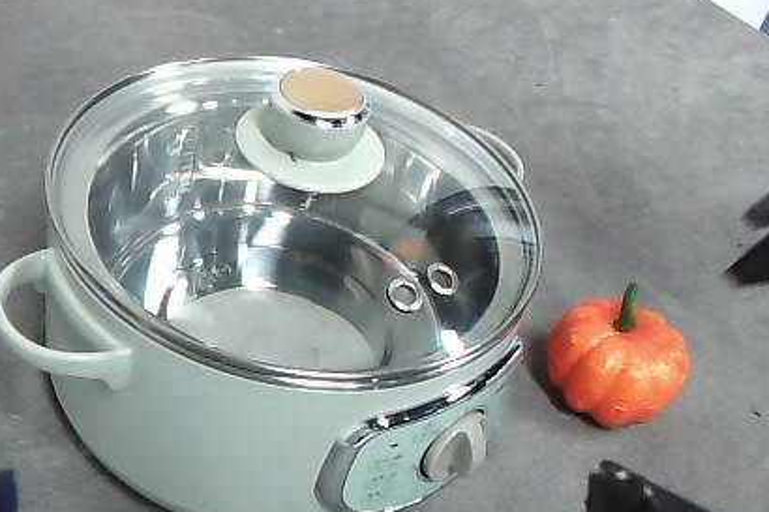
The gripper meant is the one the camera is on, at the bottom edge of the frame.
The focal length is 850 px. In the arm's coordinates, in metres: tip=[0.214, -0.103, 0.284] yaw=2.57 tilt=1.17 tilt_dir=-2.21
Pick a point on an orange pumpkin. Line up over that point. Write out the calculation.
Orange pumpkin: at (619, 362)
Spot straight below the gripper: below the image
Gap right in the image ≈ 0.219 m
Gap up in the image ≈ 0.264 m
Image right, in the arm's axes = (cos(yaw), sin(yaw)) = (cos(2.57), sin(2.57)) = (-0.841, 0.541)
Image up, in the arm's axes = (-sin(yaw), cos(yaw)) = (-0.541, -0.841)
Move = gap right · image right + gap up · image up = 0.219 · (-0.841, 0.541) + 0.264 · (-0.541, -0.841) = (-0.327, -0.104) m
Goal = tip + move = (0.214, -0.103) + (-0.327, -0.104) = (-0.113, -0.207) m
Length of the move = √((-0.327)² + (-0.104)²) = 0.343 m
Already lined up (within 0.02 m)? 0.343 ≥ 0.02, so no
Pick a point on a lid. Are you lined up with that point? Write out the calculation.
Lid: at (289, 222)
Spot straight below the gripper: below the image
Gap right in the image ≈ 0.021 m
Gap up in the image ≈ 0.325 m
Image right, in the arm's axes = (cos(yaw), sin(yaw)) = (cos(2.57), sin(2.57)) = (-0.841, 0.541)
Image up, in the arm's axes = (-sin(yaw), cos(yaw)) = (-0.541, -0.841)
Move = gap right · image right + gap up · image up = 0.021 · (-0.841, 0.541) + 0.325 · (-0.541, -0.841) = (-0.193, -0.262) m
Goal = tip + move = (0.214, -0.103) + (-0.193, -0.262) = (0.021, -0.365) m
Length of the move = √((-0.193)² + (-0.262)²) = 0.325 m
Lined up (within 0.02 m)? 0.325 ≥ 0.02, so no
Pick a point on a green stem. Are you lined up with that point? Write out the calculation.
Green stem: at (627, 321)
Spot straight below the gripper: below the image
Gap right in the image ≈ 0.227 m
Gap up in the image ≈ 0.290 m
Image right, in the arm's axes = (cos(yaw), sin(yaw)) = (cos(2.57), sin(2.57)) = (-0.841, 0.541)
Image up, in the arm's axes = (-sin(yaw), cos(yaw)) = (-0.541, -0.841)
Move = gap right · image right + gap up · image up = 0.227 · (-0.841, 0.541) + 0.290 · (-0.541, -0.841) = (-0.348, -0.121) m
Goal = tip + move = (0.214, -0.103) + (-0.348, -0.121) = (-0.134, -0.224) m
Length of the move = √((-0.348)² + (-0.121)²) = 0.368 m
Lined up (within 0.02 m)? 0.368 ≥ 0.02, so no
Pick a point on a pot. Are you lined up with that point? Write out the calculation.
Pot: at (286, 269)
Spot straight below the gripper: below the image
Gap right in the image ≈ 0.023 m
Gap up in the image ≈ 0.325 m
Image right, in the arm's axes = (cos(yaw), sin(yaw)) = (cos(2.57), sin(2.57)) = (-0.841, 0.541)
Image up, in the arm's axes = (-sin(yaw), cos(yaw)) = (-0.541, -0.841)
Move = gap right · image right + gap up · image up = 0.023 · (-0.841, 0.541) + 0.325 · (-0.541, -0.841) = (-0.195, -0.261) m
Goal = tip + move = (0.214, -0.103) + (-0.195, -0.261) = (0.019, -0.364) m
Length of the move = √((-0.195)² + (-0.261)²) = 0.326 m
Lined up (within 0.02 m)? 0.326 ≥ 0.02, so no
